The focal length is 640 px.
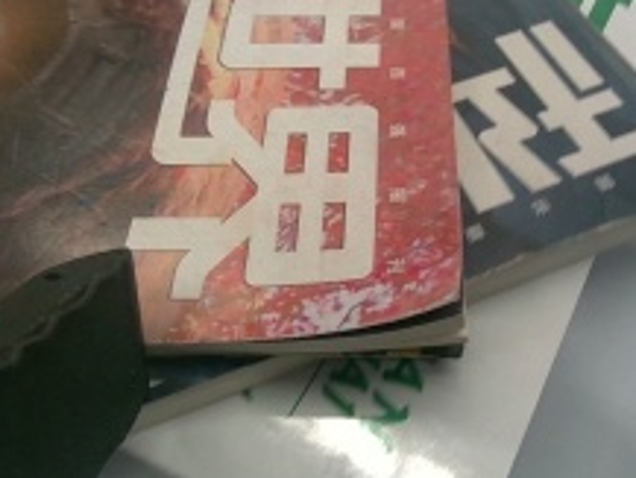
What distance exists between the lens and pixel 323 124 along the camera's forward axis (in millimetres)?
106

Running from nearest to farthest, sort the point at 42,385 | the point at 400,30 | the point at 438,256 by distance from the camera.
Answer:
the point at 42,385 → the point at 438,256 → the point at 400,30

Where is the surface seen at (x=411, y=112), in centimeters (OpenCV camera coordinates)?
(1.6, -2.1, 10.6)

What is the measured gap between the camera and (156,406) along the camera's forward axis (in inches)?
3.97

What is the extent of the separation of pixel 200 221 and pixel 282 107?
25mm

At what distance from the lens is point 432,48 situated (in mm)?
117

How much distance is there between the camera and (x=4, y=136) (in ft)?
0.369

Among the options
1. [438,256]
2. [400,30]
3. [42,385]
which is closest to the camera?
[42,385]

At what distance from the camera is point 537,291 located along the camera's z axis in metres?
0.110

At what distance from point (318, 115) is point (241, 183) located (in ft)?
0.058

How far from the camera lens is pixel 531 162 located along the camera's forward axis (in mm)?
115

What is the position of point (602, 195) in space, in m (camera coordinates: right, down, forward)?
(0.051, -0.008, 0.109)

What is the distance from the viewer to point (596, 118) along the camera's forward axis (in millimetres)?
119

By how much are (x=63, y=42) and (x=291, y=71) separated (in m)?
0.046

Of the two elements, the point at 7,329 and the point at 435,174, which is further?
the point at 435,174

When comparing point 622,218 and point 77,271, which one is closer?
point 77,271

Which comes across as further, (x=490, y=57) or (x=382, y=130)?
(x=490, y=57)

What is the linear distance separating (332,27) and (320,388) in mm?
68

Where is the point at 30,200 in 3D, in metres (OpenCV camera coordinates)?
(-0.044, -0.006, 0.105)

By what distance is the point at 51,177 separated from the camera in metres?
0.107

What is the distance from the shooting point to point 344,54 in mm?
117

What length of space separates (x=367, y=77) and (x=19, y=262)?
0.063m
